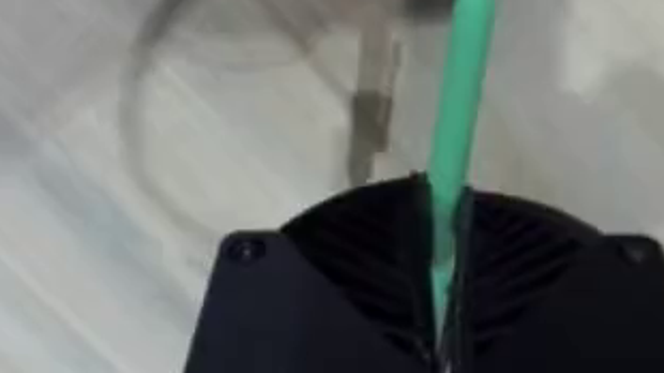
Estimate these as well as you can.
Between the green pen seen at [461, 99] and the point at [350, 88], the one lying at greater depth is the point at [350, 88].
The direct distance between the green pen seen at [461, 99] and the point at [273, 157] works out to 147 millimetres.
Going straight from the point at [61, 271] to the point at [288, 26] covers 139 millimetres.
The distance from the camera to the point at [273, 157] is 314 millimetres.
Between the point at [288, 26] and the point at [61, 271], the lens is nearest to the point at [288, 26].
